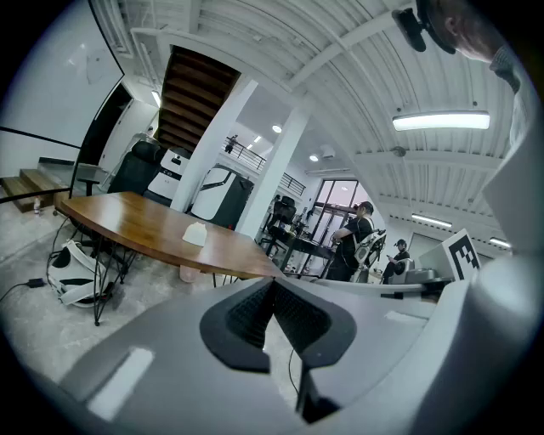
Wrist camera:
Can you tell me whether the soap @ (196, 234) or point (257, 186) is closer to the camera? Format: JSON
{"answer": "soap @ (196, 234)"}
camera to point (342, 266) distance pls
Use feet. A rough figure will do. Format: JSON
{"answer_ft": 4}
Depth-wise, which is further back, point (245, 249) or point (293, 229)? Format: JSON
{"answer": "point (293, 229)"}
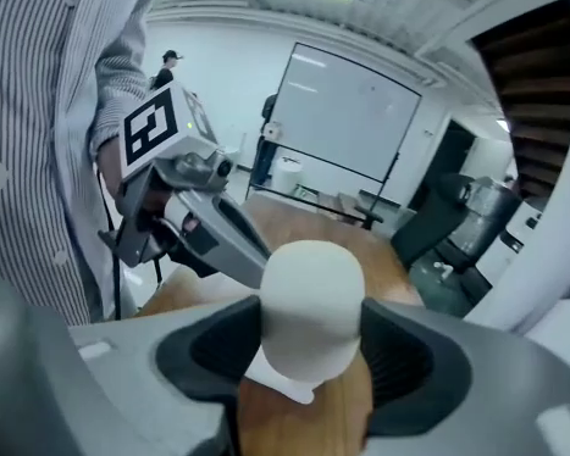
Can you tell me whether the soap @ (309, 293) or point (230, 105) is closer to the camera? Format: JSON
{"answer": "soap @ (309, 293)"}
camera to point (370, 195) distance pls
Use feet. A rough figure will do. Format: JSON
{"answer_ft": 10}
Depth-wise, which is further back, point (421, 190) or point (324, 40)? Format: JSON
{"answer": "point (421, 190)"}
